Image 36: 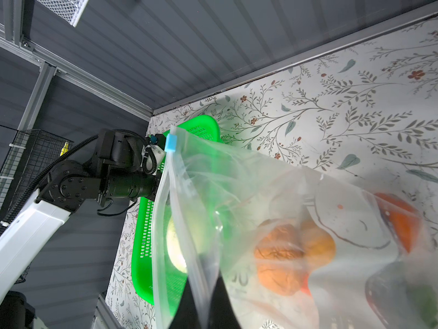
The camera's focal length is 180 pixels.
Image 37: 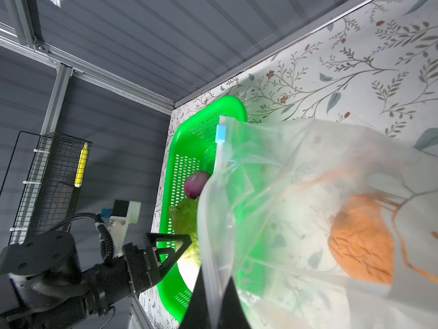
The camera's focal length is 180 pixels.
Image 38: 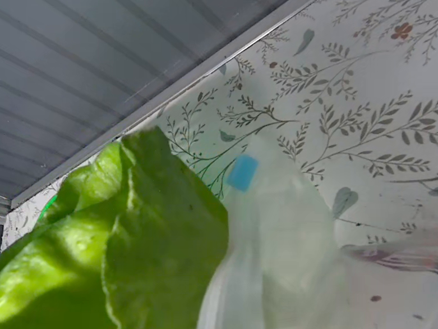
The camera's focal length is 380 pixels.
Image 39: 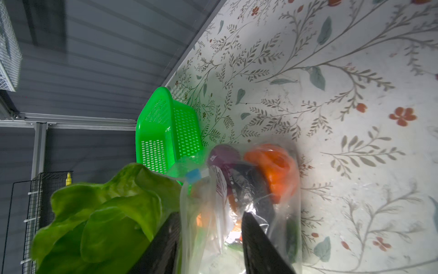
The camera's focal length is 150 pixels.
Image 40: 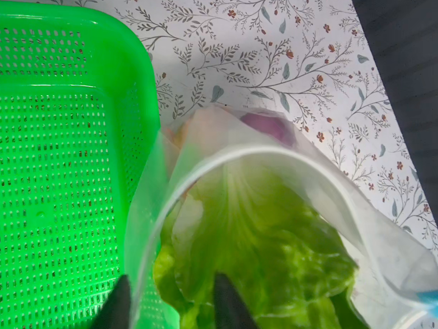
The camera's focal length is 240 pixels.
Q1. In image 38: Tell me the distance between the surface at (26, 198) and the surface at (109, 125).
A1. 286 mm

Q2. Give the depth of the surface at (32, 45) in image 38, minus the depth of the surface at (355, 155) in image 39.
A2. 306 mm

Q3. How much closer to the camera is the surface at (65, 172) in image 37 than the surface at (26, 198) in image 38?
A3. 186 mm

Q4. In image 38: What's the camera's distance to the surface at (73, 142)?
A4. 674 mm

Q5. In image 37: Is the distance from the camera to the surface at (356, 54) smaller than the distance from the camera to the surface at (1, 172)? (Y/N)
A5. Y

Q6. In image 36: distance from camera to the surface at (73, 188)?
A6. 283 mm

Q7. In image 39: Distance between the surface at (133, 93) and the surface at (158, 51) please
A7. 257 mm

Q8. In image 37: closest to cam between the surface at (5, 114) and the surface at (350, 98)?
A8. the surface at (350, 98)

